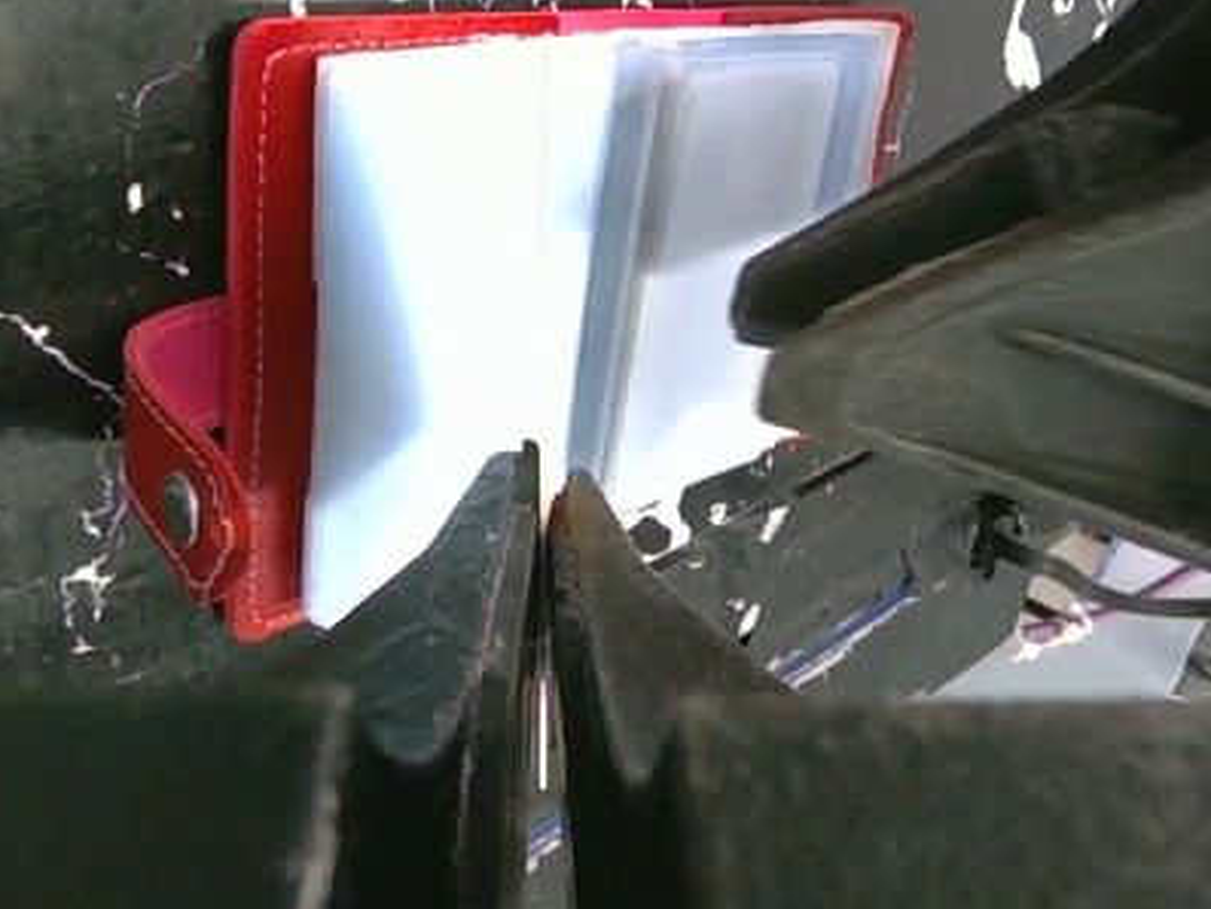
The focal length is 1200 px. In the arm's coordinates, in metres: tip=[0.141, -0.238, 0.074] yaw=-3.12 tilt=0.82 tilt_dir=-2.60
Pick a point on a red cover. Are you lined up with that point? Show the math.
Red cover: pixel (218, 367)
Where the gripper would land, going straight down: (326, 347)
Gap right in the picture ~ -0.014 m
Gap up in the picture ~ -0.002 m
Picture right, in the arm's axes = (cos(yaw), sin(yaw)) = (cos(-3.12), sin(-3.12)) = (-1.000, -0.022)
Picture up, in the arm's axes = (-sin(yaw), cos(yaw)) = (0.022, -1.000)
Move = gap right * picture right + gap up * picture up = -0.014 * (-1.000, -0.022) + (-0.002) * (0.022, -1.000) = (0.014, 0.002) m
New position = tip + move = (0.141, -0.238) + (0.014, 0.002) = (0.155, -0.236) m
Distance to move = sqrt(0.014**2 + 0.002**2) = 0.014 m
Lined up (within 0.02 m)? 0.014 < 0.02, so yes
